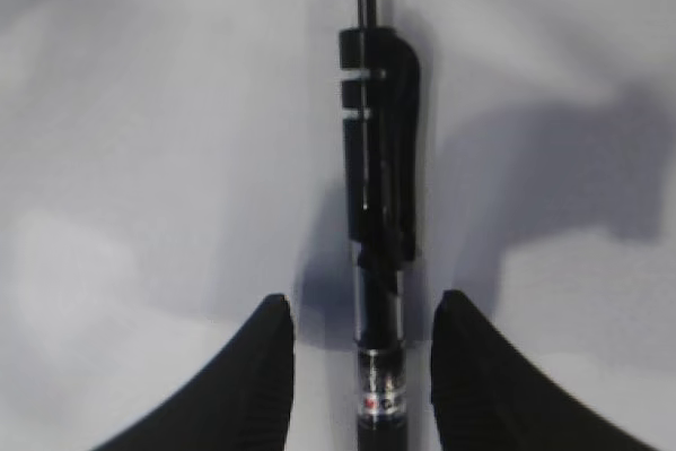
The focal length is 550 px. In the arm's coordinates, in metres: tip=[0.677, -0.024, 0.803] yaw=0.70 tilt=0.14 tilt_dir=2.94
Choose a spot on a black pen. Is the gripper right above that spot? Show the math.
Black pen: at (379, 88)
Where the gripper would land: (358, 308)
Gap right in the picture ~ 0.004 m
Gap up in the picture ~ 0.047 m
Picture right, in the arm's axes = (cos(yaw), sin(yaw)) = (cos(0.70), sin(0.70)) = (0.765, 0.644)
Picture up, in the arm's axes = (-sin(yaw), cos(yaw)) = (-0.644, 0.765)
Move = gap right * picture right + gap up * picture up = 0.004 * (0.765, 0.644) + 0.047 * (-0.644, 0.765) = (-0.027, 0.039) m
Goal = tip + move = (0.677, -0.024) + (-0.027, 0.039) = (0.650, 0.015) m
Distance to move = sqrt((-0.027)**2 + 0.039**2) = 0.047 m
Lined up (within 0.02 m)? 0.047 >= 0.02, so no
